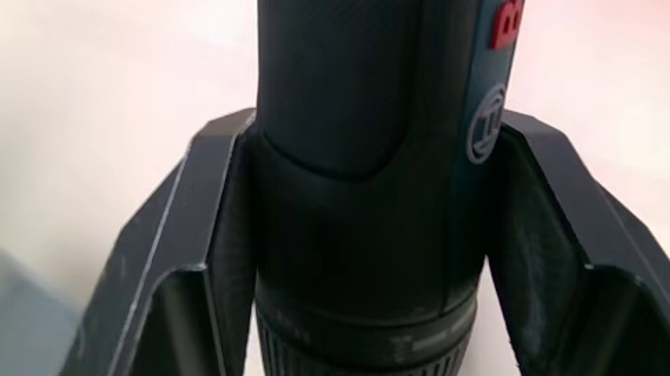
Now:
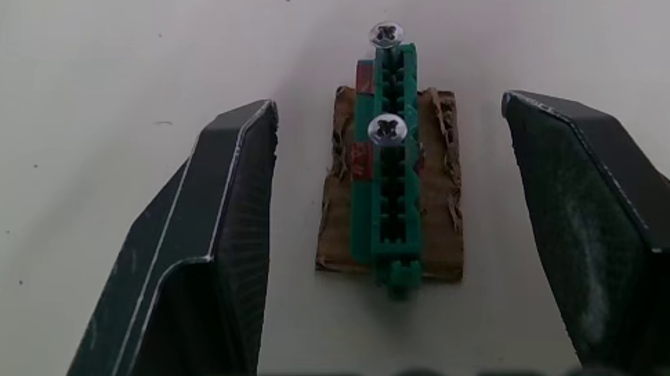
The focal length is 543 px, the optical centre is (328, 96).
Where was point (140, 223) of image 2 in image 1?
on the gripper
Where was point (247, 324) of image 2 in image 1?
on the gripper
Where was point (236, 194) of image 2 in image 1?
on the gripper
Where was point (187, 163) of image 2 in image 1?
on the gripper
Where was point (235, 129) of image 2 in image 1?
on the gripper
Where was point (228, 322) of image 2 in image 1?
on the gripper
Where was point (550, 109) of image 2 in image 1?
on the gripper
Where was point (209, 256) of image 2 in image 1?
on the gripper
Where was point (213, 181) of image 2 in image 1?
on the gripper
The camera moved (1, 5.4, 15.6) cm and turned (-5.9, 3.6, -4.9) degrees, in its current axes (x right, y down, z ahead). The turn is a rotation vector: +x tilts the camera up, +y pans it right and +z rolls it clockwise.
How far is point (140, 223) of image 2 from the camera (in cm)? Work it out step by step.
Match in image 1: it moves with the camera, so can't triangulate
Depth by eye ≈ 6.6 cm
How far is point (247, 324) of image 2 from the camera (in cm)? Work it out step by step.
Match in image 1: it moves with the camera, so can't triangulate
Depth by eye ≈ 7.2 cm
